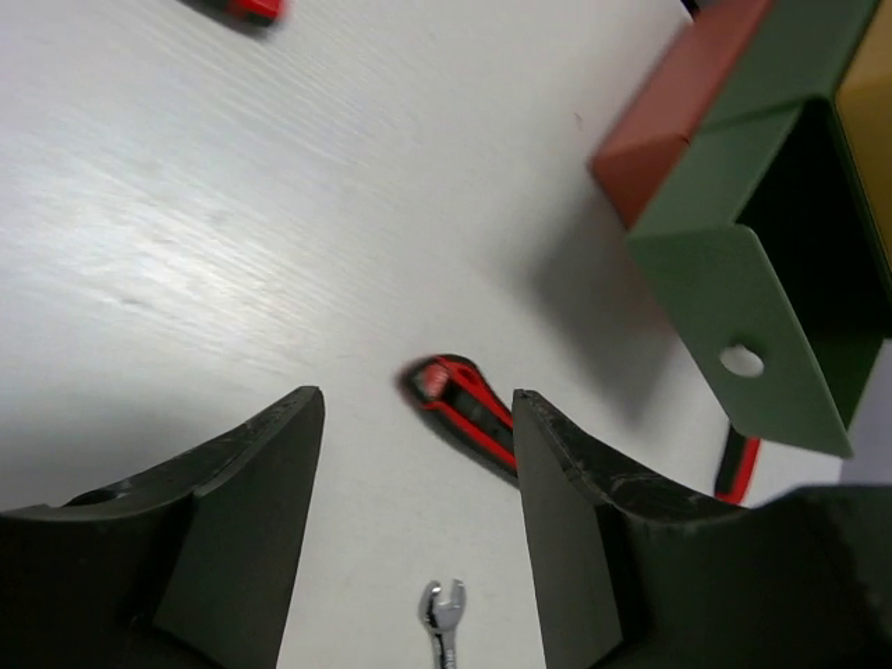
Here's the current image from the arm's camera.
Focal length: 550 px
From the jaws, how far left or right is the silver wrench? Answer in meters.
0.009 right
